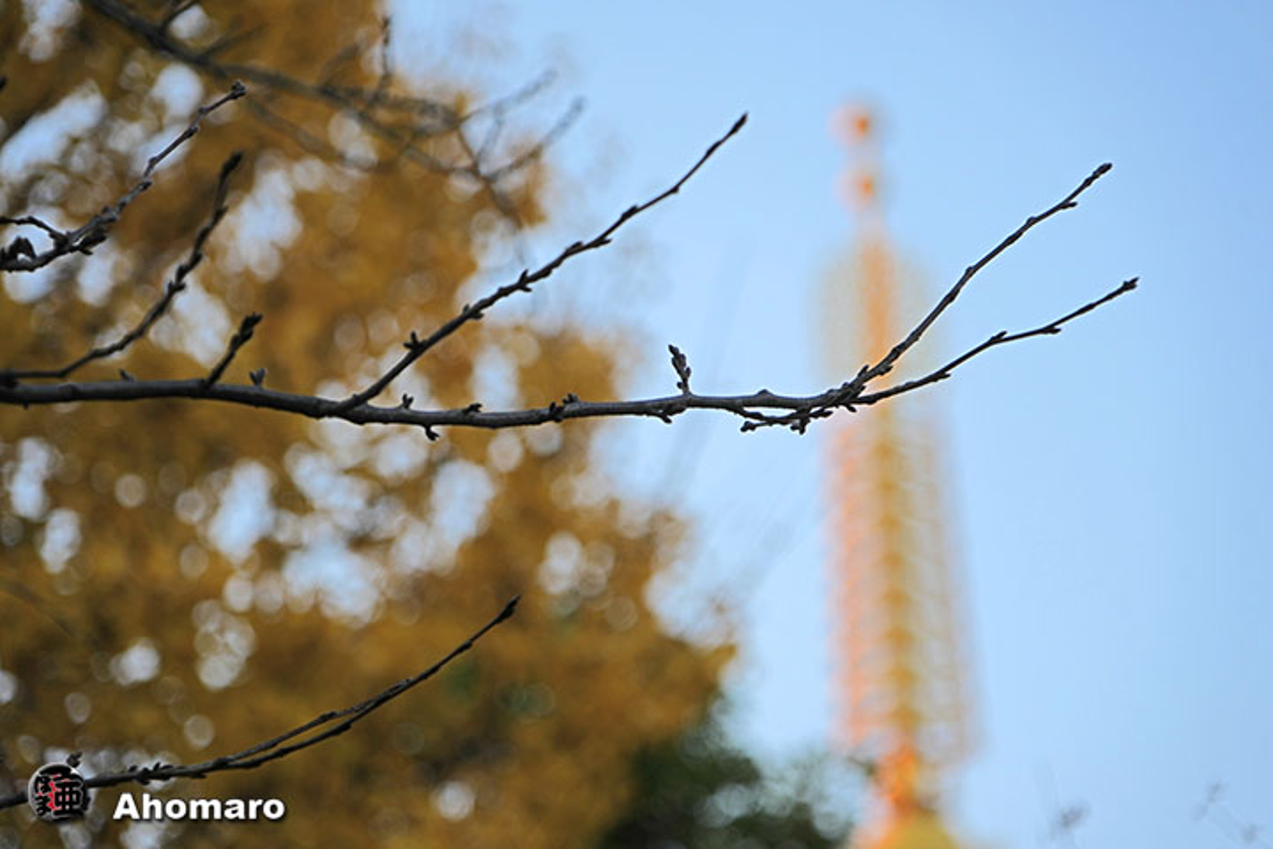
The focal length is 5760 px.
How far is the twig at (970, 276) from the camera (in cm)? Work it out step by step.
Endpoints: (867, 379), (1111, 163)
Real size ~ 20.9 cm
Size in pixels = sqrt((1111 - 867)**2 + (379 - 163)**2) = 326 px
Depth = focal length * real size / size in pixels = 5760 * 20.9 / 326 = 369.3 cm
